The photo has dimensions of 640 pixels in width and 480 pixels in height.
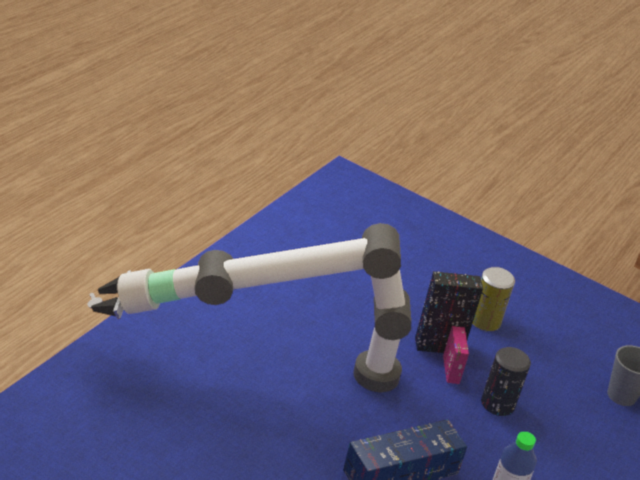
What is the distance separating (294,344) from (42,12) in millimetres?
3206

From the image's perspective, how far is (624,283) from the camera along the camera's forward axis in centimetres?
419.6

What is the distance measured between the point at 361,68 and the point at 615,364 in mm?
3033

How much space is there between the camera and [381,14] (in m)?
5.624

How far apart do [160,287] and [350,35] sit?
3437mm

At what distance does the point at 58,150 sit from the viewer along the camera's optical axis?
168.92 inches

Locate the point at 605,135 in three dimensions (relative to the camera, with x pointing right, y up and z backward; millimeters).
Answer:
(1192, 436, -5033)

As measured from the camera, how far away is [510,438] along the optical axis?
2222 mm

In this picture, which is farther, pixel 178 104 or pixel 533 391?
pixel 178 104

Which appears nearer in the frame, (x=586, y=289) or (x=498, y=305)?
(x=498, y=305)

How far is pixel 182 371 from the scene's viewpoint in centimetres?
222.4

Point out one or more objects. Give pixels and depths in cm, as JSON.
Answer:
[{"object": "can", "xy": [505, 381], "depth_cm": 221.1}, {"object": "cup", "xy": [625, 376], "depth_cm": 229.7}]

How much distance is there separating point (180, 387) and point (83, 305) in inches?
60.22

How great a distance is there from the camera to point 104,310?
2.153 metres

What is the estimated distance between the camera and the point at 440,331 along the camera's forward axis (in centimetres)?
235.0

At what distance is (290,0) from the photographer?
5.587 meters

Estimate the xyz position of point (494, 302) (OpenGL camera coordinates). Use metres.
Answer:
(0.349, -0.125, -2.412)

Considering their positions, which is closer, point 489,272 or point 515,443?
point 515,443
